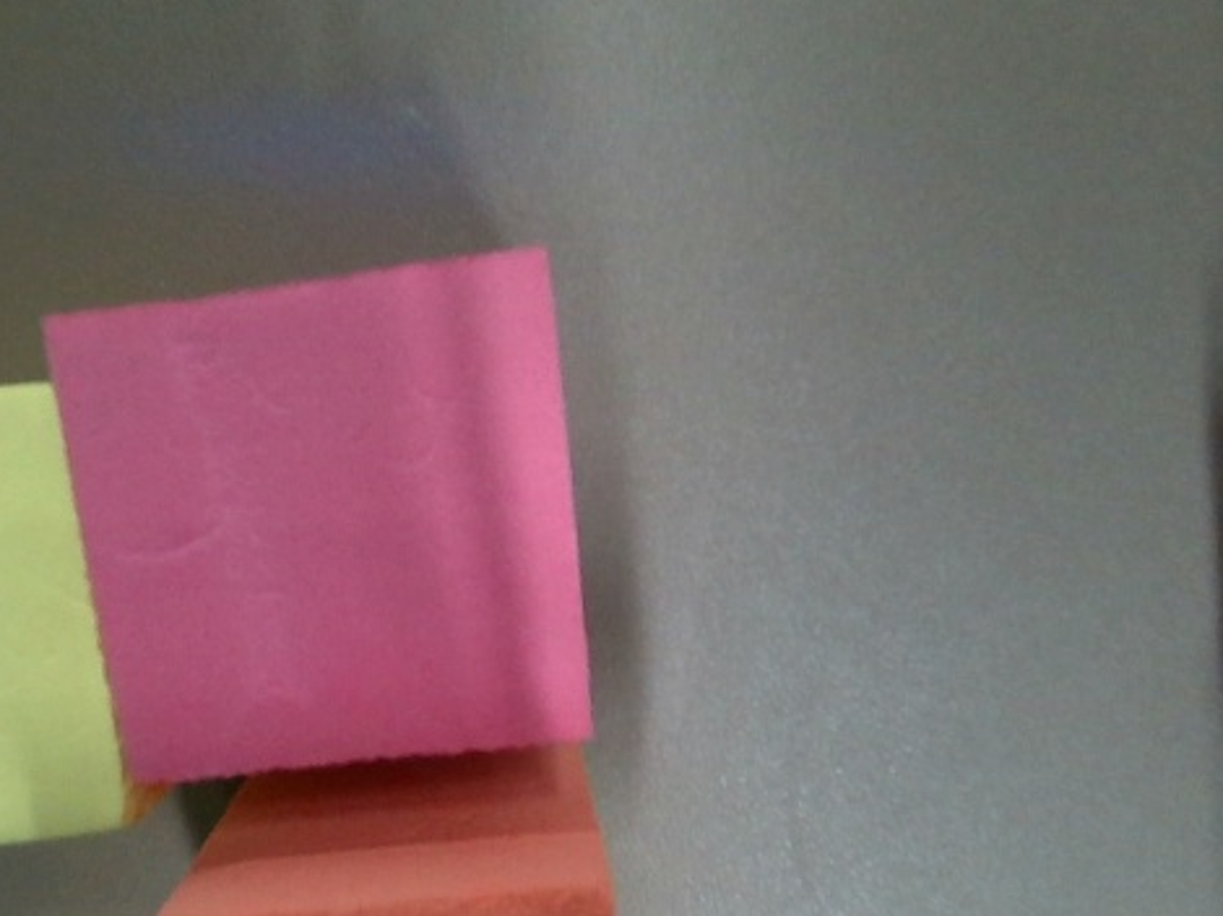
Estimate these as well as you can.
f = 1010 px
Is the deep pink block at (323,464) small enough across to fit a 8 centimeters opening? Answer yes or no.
yes

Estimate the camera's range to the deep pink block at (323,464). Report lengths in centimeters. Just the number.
11.9

